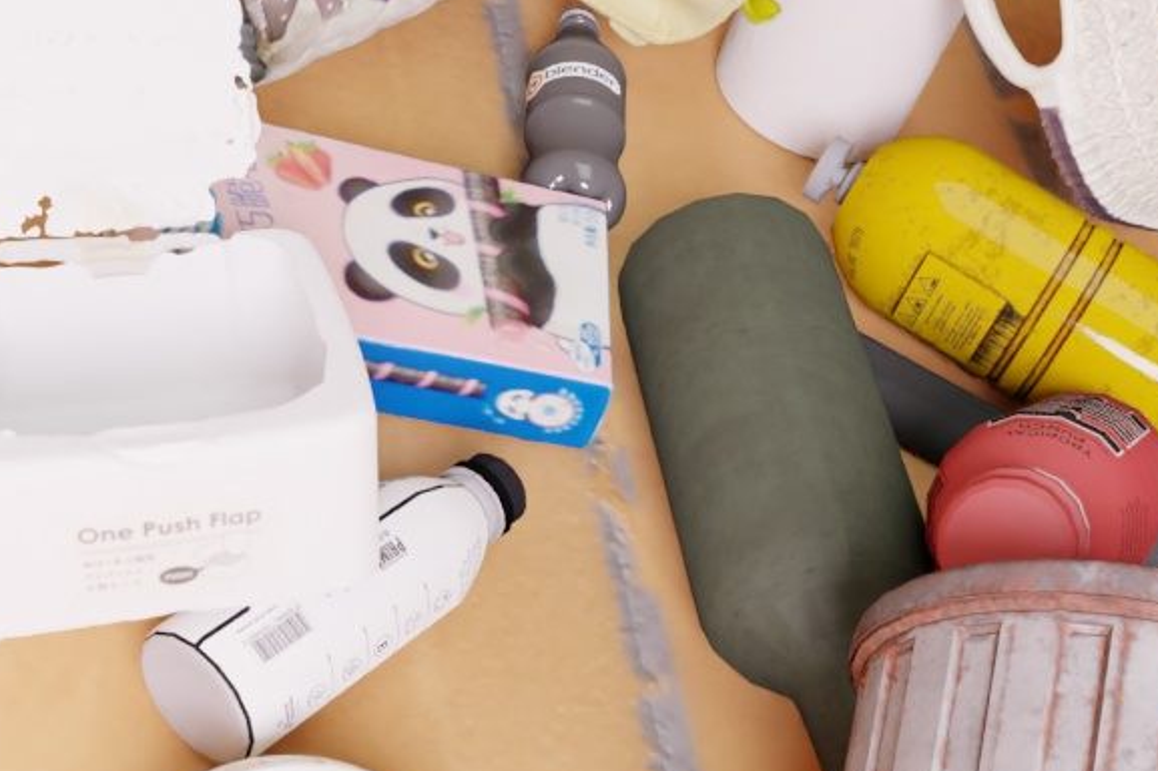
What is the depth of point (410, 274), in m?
0.554
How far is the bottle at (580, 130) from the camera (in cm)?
65.4
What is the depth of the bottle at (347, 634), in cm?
49.3
